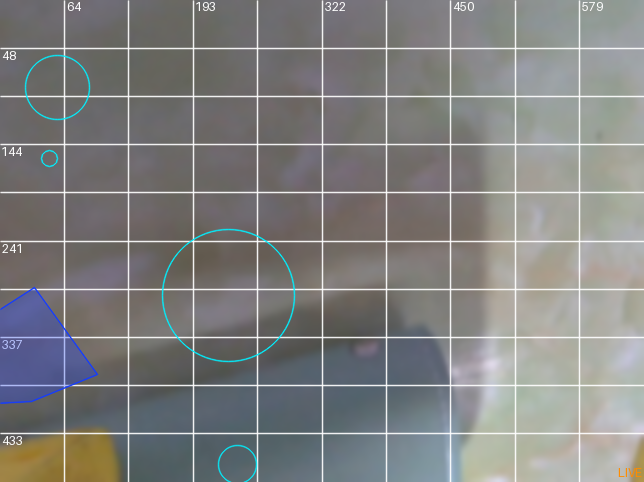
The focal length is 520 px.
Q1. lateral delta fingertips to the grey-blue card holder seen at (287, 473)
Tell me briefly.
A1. Roughly 0.017m left for the grey-blue card holder seen at (287, 473).

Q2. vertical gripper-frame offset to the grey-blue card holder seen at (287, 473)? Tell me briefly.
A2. That's 0.015m down, gripper frame.

